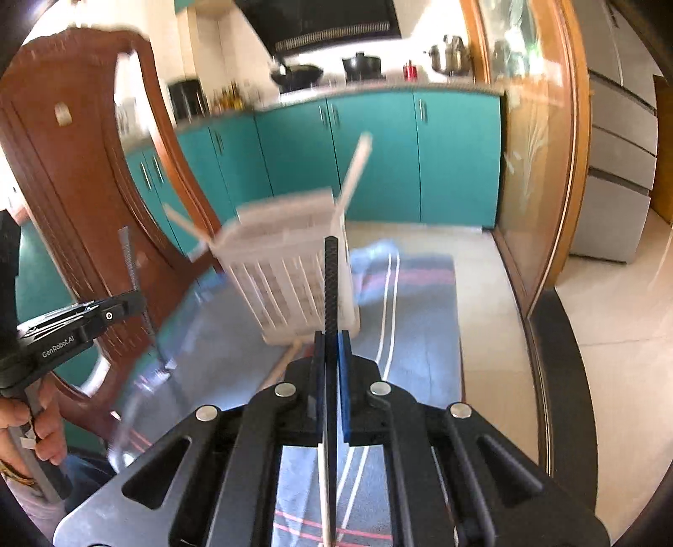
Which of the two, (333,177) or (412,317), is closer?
(412,317)

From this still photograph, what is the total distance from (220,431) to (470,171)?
136.1cm

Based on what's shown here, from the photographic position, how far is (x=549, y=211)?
592 mm

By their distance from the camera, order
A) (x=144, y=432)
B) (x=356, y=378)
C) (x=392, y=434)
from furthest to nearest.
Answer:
(x=144, y=432)
(x=356, y=378)
(x=392, y=434)

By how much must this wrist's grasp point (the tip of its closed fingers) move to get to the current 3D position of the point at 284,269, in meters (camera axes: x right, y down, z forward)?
(-0.052, -0.042, 0.147)

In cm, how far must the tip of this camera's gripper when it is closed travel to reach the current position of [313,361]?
3.2

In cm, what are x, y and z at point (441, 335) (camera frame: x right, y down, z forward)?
(12.9, 7.3, 28.4)

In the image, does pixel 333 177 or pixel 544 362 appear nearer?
pixel 544 362

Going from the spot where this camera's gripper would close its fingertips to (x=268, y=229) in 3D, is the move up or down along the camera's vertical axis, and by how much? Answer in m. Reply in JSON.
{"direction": "up", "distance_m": 0.092}

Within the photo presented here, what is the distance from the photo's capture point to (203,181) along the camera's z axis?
3.202 ft

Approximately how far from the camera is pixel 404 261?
399 mm

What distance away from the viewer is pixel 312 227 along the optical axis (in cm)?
31.1

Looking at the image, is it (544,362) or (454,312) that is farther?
(544,362)

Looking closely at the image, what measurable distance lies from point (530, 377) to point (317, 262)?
2.650 feet

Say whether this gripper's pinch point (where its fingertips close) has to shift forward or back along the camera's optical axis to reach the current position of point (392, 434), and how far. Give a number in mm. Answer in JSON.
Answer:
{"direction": "back", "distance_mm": 68}

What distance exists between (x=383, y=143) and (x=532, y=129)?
71.6 cm

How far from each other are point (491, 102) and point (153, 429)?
150.9cm

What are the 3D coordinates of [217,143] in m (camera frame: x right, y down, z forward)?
(-0.530, -0.603, 1.002)

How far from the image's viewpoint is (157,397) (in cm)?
26.7

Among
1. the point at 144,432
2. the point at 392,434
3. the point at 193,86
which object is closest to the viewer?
the point at 392,434

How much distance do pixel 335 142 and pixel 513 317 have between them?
45.06 inches

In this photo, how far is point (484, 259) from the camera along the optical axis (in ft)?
3.577

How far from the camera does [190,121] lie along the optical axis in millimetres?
825

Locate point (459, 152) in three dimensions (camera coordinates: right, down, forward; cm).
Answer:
(60.7, -58.7, 104.3)

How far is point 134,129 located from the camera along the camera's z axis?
63.6 cm

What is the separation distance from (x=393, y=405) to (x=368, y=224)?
1468mm

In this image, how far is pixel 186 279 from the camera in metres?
0.373
